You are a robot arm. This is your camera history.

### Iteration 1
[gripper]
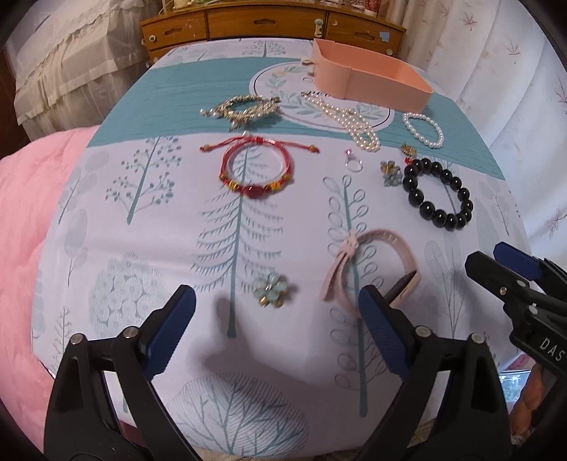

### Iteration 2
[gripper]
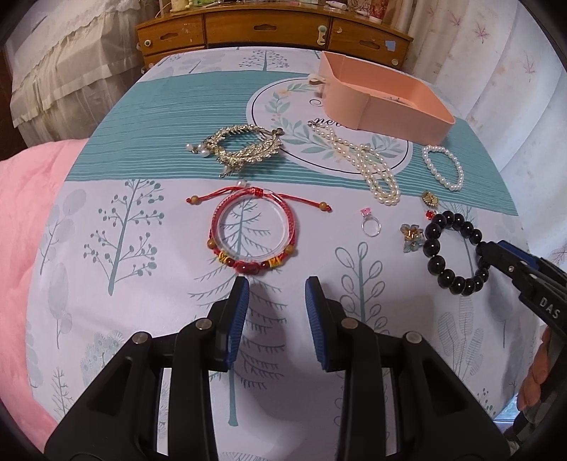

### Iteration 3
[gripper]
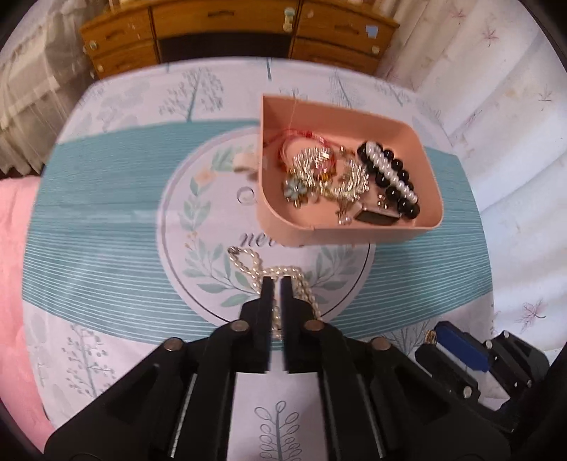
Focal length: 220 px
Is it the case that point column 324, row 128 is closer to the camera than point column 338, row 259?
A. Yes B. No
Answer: B.
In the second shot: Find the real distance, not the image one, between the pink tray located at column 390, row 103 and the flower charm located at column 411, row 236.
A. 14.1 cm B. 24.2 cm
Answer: A.
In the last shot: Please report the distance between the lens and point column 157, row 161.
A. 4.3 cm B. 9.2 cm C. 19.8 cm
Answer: C.
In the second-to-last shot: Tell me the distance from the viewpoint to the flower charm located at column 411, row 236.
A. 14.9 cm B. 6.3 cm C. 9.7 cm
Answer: A.
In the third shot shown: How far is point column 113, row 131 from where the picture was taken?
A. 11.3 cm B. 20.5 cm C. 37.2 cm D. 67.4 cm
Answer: B.
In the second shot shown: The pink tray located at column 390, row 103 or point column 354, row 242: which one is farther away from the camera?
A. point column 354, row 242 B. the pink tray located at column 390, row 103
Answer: B.
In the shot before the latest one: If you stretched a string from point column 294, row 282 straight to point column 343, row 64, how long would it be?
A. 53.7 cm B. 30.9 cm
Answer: B.
